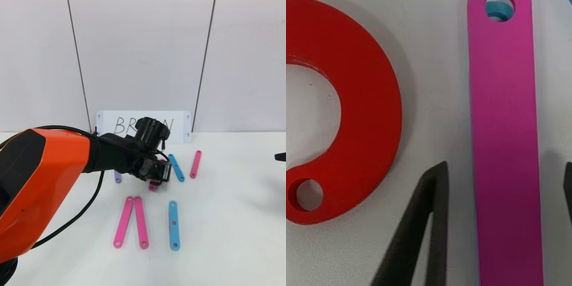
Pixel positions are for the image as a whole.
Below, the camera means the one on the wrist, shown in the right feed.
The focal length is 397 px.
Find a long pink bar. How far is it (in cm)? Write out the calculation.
Position in the image: (506, 175)
Edge pixels: (474, 190), (539, 187)
Span in the image = √((539 − 474)² + (190 − 187)²) = 65 px
Actual span ≈ 2.0 cm
Depth = focal length × actual span / span in the image = 397 × 2.0 / 65 = 12.2 cm
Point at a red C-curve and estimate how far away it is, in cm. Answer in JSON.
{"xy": [348, 110], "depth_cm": 11.8}
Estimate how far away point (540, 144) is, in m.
0.13
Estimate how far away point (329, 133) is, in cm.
12.3
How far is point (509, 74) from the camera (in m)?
0.12
